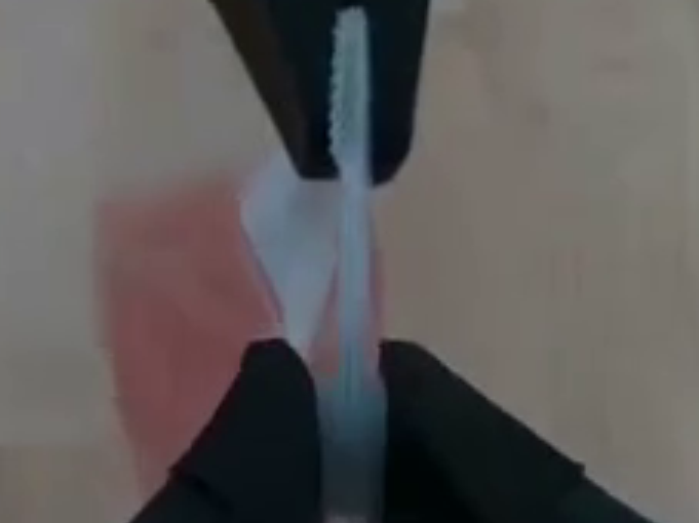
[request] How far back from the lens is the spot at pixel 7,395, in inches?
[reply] Depth: 11.4 in.
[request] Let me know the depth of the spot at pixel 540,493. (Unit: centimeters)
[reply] Depth: 7.3 cm.
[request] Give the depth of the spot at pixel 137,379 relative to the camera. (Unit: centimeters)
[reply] Its depth is about 29.8 cm.
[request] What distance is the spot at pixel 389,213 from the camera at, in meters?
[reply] I'd estimate 0.333 m.
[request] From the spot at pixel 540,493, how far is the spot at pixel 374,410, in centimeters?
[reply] About 2.4 cm apart.
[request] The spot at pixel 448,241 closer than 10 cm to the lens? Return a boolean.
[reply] false
